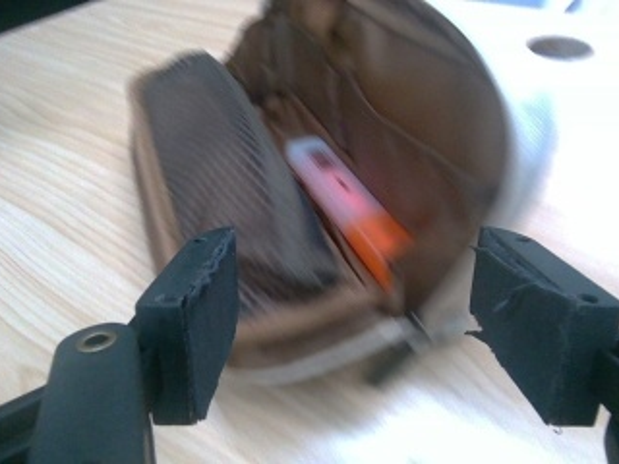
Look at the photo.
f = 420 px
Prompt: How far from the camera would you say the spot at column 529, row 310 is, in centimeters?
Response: It's roughly 7.5 cm from the lens.

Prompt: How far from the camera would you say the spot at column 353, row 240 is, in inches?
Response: Depth: 7.3 in.

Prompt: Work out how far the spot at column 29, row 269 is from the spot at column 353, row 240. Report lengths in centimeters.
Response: That's roughly 16.9 cm.

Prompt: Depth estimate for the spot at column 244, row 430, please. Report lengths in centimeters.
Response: Roughly 15.2 cm from the viewpoint.

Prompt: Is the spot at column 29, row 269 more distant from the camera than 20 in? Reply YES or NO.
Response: NO.

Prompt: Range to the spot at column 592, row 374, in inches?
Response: The spot at column 592, row 374 sits about 2.6 in away.

